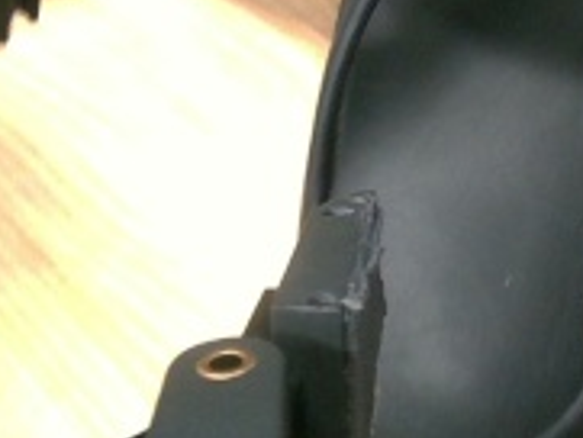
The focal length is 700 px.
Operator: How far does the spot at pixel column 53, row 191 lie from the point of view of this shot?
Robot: 0.28 meters
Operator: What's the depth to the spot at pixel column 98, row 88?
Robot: 0.30 meters
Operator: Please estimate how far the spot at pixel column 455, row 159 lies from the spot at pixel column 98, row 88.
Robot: 0.17 meters
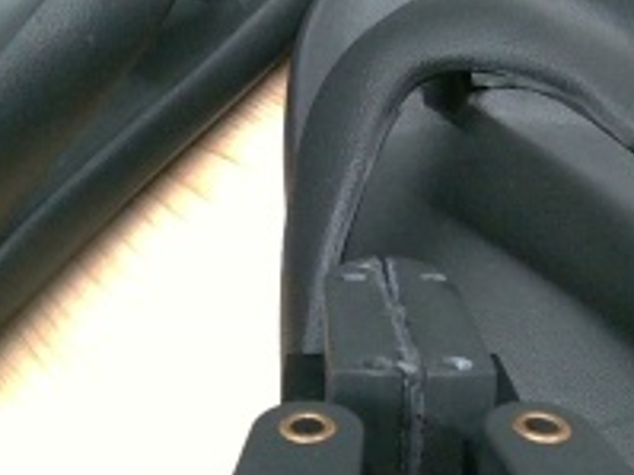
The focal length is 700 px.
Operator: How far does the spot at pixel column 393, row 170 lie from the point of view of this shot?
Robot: 0.18 meters
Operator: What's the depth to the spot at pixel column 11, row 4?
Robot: 0.22 meters
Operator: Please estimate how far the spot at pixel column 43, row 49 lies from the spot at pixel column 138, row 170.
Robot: 0.04 meters
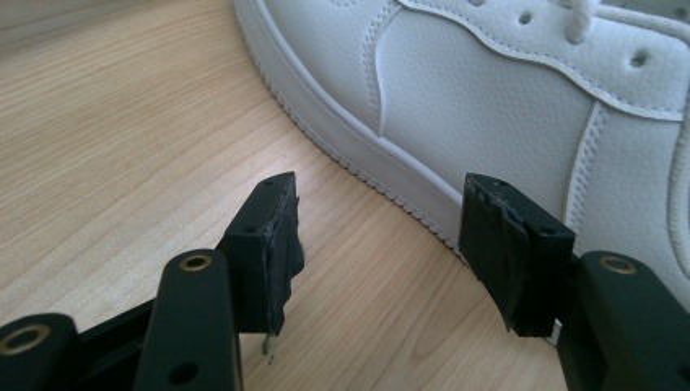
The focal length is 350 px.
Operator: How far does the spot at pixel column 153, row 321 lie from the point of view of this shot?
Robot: 0.06 meters
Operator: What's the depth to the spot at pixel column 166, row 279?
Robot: 0.07 meters
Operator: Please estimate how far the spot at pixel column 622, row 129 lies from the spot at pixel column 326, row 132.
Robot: 0.10 meters
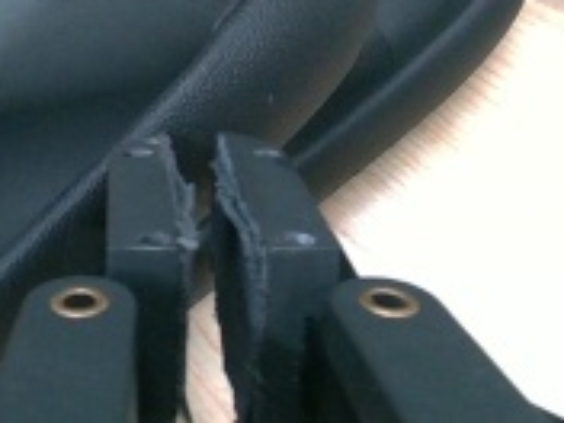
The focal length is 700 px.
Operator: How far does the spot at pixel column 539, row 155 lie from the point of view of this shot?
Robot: 0.17 meters
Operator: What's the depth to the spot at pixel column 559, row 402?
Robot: 0.15 meters
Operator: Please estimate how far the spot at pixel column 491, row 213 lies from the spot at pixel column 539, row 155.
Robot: 0.02 meters
